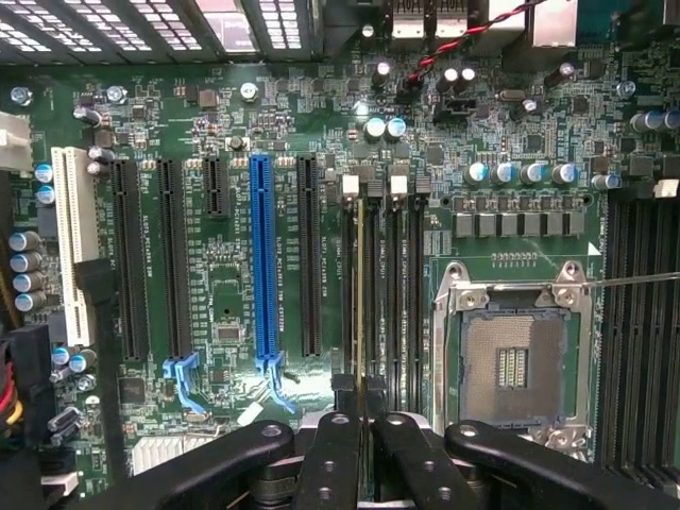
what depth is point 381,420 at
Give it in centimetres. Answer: ~11.3 centimetres
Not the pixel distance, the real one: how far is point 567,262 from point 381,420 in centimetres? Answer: ~13.4 centimetres
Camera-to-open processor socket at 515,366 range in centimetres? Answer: ~20.0 centimetres
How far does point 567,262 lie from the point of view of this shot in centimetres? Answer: ~19.6 centimetres
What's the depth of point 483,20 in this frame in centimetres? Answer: ~16.2 centimetres
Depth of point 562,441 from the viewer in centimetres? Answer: ~20.1 centimetres
